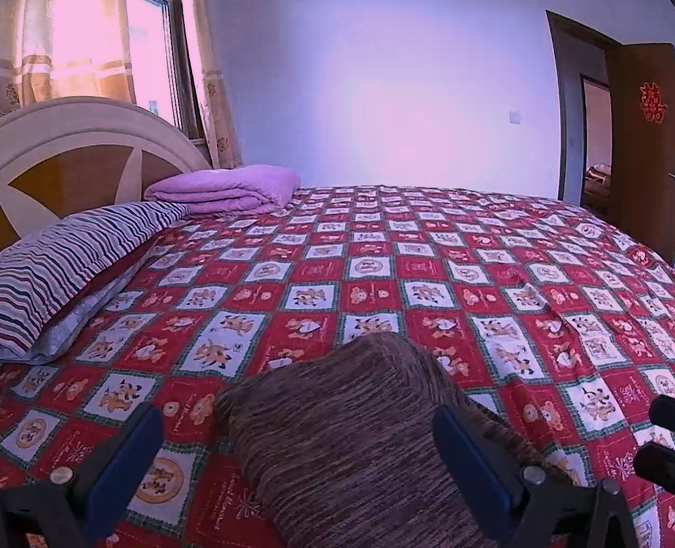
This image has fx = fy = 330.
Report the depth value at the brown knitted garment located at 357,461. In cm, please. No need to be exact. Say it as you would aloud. twenty centimetres
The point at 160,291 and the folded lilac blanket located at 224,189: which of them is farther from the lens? the folded lilac blanket located at 224,189
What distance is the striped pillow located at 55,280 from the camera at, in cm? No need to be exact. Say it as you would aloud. thirty-six centimetres
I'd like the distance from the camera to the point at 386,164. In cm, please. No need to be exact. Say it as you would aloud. two hundred twenty centimetres
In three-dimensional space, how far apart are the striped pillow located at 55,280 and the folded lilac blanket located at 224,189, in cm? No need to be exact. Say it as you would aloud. seventy-four centimetres
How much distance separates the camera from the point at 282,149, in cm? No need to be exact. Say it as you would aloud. two hundred nineteen centimetres
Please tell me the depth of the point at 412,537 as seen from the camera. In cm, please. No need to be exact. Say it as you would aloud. sixteen centimetres
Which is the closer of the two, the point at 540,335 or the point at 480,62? the point at 540,335
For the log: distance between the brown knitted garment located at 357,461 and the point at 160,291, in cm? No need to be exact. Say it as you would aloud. fifty-two centimetres
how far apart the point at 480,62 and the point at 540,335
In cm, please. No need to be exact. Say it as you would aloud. two hundred thirty-two centimetres
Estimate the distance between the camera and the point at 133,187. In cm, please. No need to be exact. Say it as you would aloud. one hundred four centimetres
